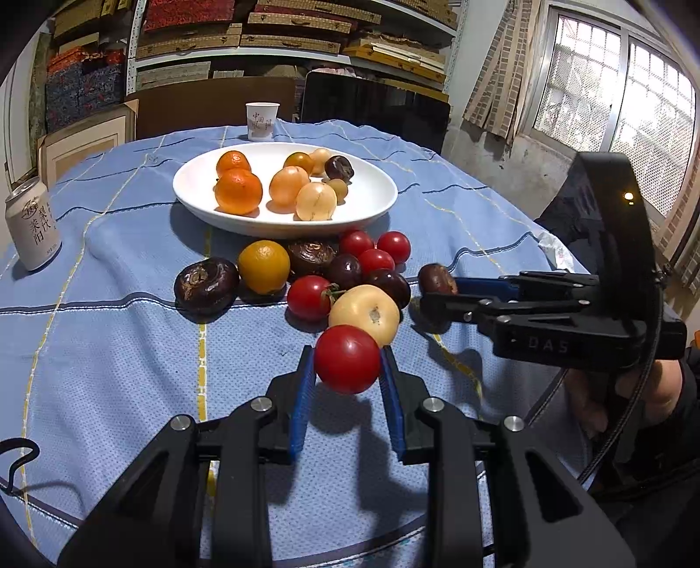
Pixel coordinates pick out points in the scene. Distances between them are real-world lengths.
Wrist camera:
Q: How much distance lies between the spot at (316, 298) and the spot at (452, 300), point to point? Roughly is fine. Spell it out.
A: eighty-four millimetres
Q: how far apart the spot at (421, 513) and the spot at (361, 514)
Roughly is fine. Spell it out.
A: thirty millimetres
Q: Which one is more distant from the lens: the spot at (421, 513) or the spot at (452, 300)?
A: the spot at (452, 300)
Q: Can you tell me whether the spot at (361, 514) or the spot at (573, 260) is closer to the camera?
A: the spot at (361, 514)
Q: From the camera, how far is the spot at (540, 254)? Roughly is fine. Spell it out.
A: two hundred ninety-nine millimetres
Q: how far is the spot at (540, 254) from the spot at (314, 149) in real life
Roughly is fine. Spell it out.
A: three hundred sixty-four millimetres
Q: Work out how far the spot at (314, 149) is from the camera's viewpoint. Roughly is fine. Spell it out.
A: three hundred sixty-nine millimetres
